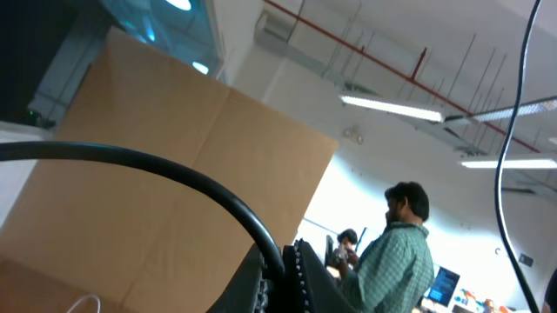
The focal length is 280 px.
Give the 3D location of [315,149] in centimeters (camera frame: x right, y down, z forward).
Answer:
(12.1, -2.6, 98.1)

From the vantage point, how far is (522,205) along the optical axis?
3.87 metres

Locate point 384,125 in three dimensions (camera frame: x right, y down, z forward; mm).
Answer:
(1420, -436, 3867)

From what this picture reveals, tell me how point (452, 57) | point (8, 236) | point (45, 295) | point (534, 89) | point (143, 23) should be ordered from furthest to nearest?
point (452, 57), point (534, 89), point (143, 23), point (8, 236), point (45, 295)

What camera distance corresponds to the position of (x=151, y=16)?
1454 millimetres

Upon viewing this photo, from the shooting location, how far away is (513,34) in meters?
2.60

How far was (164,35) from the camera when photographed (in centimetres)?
170.3

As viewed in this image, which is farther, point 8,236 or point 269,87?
point 269,87

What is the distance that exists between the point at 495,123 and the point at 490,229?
1.58m

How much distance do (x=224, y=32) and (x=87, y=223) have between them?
6.007 ft

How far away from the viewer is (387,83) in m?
3.58

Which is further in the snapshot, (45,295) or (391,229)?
(391,229)

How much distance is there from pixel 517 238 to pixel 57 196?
5.04 m

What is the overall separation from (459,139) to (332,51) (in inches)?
80.98

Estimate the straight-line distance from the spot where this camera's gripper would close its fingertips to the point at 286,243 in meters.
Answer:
0.90

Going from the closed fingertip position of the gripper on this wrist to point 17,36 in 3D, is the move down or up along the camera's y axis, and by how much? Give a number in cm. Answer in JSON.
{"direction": "up", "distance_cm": 34.7}

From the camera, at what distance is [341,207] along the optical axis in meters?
3.75

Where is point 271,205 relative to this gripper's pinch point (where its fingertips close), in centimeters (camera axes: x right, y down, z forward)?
(-3.1, 12.9, 86.0)

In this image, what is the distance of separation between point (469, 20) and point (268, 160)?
9.486 feet

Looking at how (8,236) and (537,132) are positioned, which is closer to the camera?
(8,236)

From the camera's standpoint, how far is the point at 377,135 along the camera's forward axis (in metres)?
3.85

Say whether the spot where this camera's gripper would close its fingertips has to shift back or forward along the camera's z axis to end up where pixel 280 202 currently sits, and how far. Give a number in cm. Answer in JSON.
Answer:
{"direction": "forward", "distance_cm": 86.5}

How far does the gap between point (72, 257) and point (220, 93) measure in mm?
692

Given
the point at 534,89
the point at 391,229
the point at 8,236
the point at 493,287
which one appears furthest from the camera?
the point at 493,287

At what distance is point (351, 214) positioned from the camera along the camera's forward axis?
375.8 centimetres

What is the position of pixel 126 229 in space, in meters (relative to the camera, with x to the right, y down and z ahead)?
(-0.488, 0.228, 0.891)

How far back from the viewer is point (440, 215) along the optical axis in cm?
389.3
